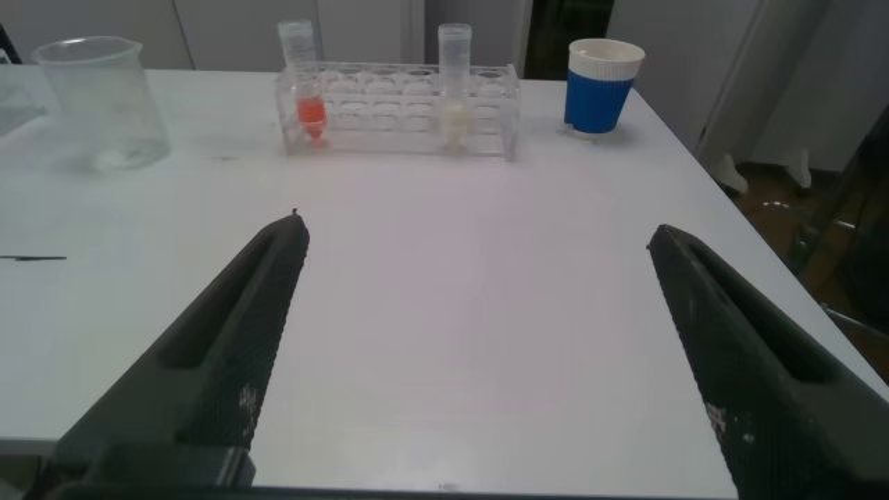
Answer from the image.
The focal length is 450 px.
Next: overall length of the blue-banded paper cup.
Roughly 10 cm at its longest.
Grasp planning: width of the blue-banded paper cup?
About 6 cm.
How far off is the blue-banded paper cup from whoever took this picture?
Looks like 45 cm.
